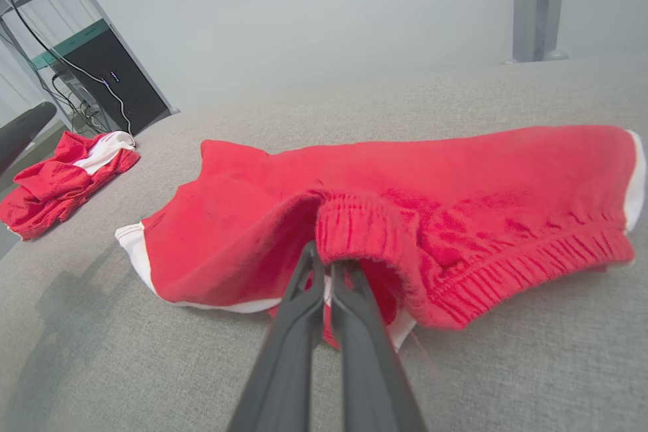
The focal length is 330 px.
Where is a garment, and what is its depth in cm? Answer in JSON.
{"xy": [469, 217], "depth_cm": 16.5}
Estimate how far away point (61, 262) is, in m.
0.354
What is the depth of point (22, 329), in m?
0.307
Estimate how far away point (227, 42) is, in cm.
77.8
